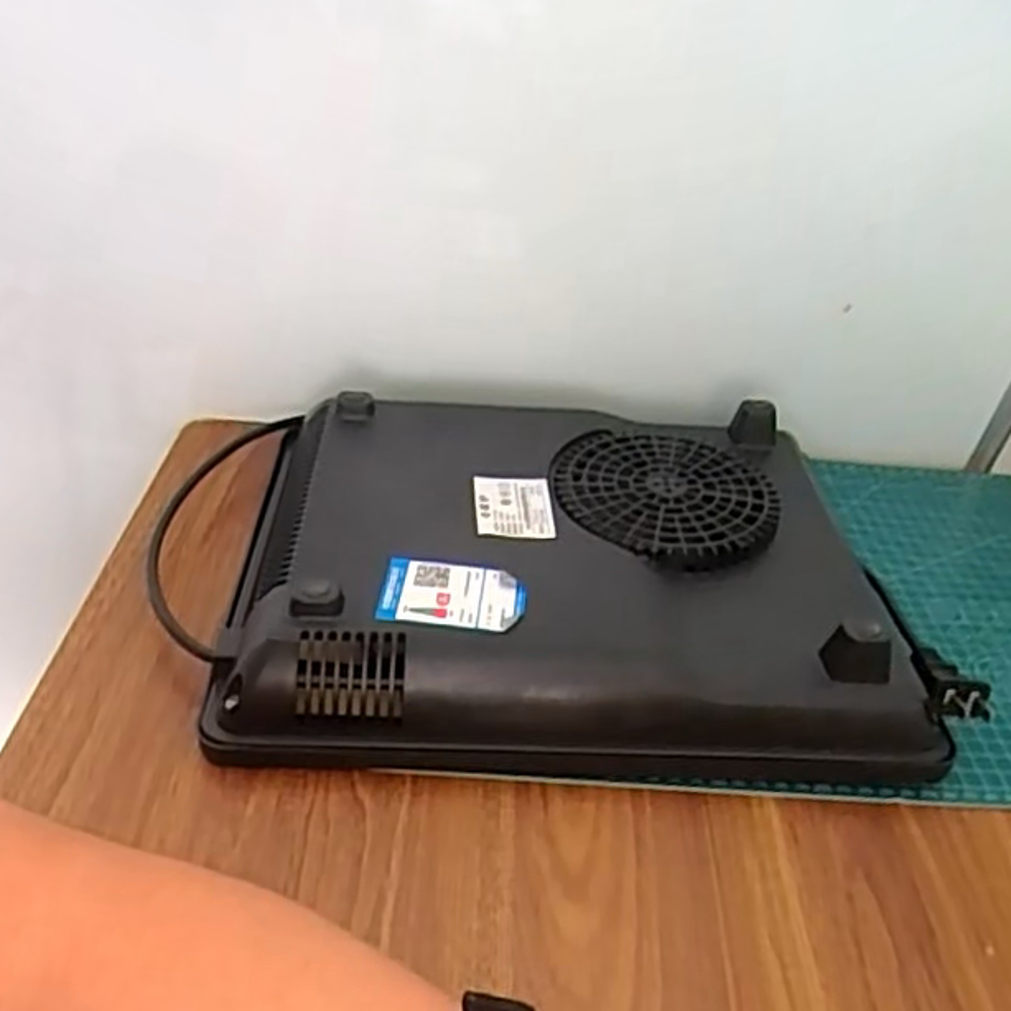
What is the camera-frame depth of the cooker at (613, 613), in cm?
53.7
